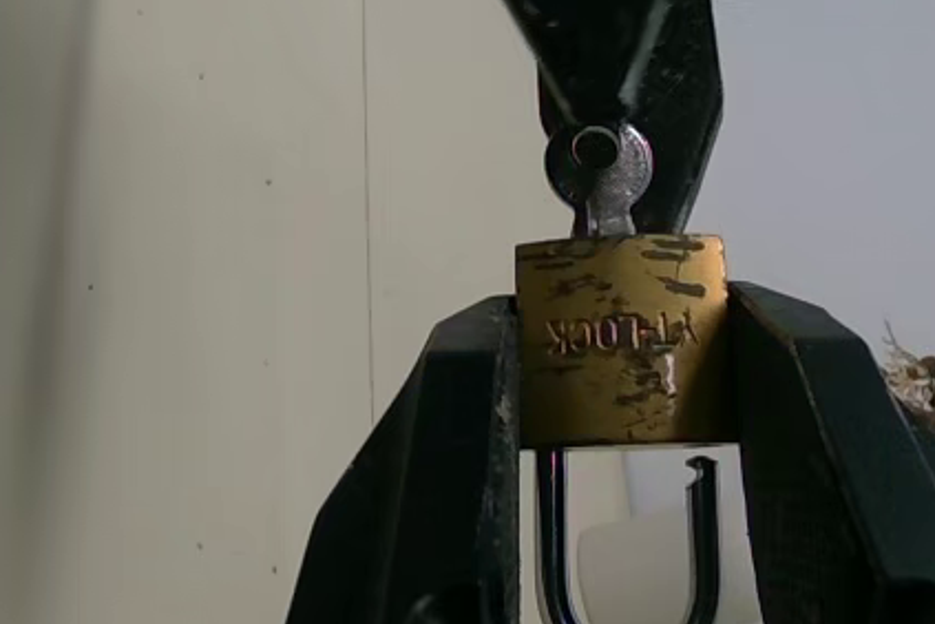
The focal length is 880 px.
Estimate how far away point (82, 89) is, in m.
0.24
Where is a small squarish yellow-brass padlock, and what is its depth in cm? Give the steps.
Pixel: (622, 315)
Edges: (622, 238), (628, 444)
Size in pixels = √((628 − 622)² + (444 − 238)²) = 206 px
True size ≈ 2.2 cm
Distance from the camera = focal length × true size / size in pixels = 880 × 2.2 / 206 = 9.4 cm
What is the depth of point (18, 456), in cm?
19.0
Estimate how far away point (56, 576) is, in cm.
19.2
